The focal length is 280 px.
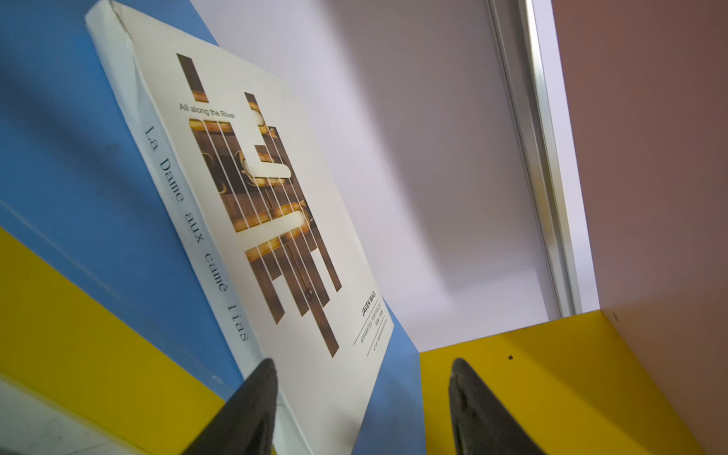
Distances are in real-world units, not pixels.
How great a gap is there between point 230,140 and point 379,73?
192 mm

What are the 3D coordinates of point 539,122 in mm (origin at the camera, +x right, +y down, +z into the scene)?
(189, -106, 293)

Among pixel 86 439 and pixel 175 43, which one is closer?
pixel 175 43

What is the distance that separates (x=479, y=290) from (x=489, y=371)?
14.1 centimetres

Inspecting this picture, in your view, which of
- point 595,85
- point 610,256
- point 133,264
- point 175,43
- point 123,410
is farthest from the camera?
point 610,256

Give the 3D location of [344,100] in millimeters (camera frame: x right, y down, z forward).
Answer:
(-23, -139, 321)

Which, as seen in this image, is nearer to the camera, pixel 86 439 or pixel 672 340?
pixel 86 439

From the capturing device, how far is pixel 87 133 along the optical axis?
0.130 meters

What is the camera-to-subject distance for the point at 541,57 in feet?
0.824

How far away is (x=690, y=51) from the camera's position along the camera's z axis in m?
0.118

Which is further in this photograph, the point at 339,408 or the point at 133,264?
the point at 339,408

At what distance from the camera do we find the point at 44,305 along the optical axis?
7.75 inches

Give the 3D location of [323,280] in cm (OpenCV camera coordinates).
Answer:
(-3.3, 4.0, 22.8)

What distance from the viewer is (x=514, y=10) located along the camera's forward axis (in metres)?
0.241

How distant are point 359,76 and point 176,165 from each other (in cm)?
22.5

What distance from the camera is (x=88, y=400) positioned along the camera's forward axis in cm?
20.3

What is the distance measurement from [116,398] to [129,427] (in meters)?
0.023

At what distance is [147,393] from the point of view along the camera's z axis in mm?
234

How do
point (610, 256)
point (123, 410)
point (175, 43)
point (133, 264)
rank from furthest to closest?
1. point (610, 256)
2. point (123, 410)
3. point (175, 43)
4. point (133, 264)

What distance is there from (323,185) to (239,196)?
0.117 metres

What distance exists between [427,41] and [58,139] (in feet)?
0.951

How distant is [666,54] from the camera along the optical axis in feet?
0.422

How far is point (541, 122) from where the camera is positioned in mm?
287
